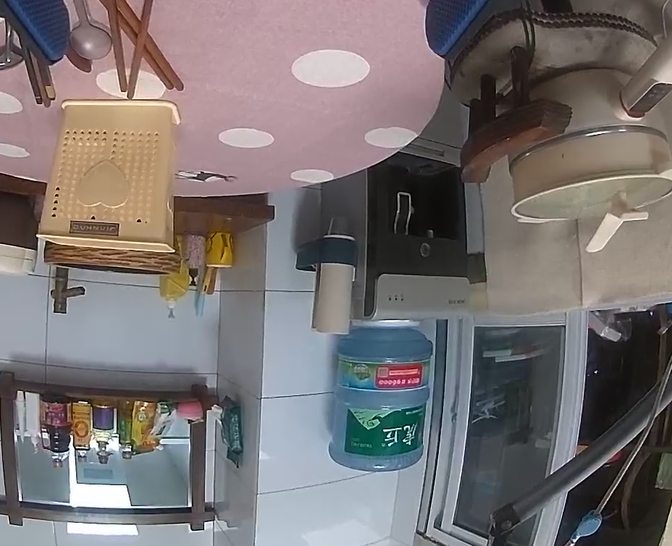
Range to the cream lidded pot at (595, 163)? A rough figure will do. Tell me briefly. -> Around 50cm.
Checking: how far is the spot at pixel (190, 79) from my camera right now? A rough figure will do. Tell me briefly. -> The spot at pixel (190, 79) sits about 37cm away.
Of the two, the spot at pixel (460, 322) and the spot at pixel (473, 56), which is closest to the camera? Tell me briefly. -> The spot at pixel (473, 56) is closer.
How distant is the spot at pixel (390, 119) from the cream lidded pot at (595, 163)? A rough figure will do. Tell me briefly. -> roughly 28cm
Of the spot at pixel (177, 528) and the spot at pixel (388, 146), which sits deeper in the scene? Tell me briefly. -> the spot at pixel (177, 528)
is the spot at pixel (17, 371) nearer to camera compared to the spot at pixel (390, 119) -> nope
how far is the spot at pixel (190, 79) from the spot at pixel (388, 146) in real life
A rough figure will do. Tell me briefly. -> Straight line: 29cm.
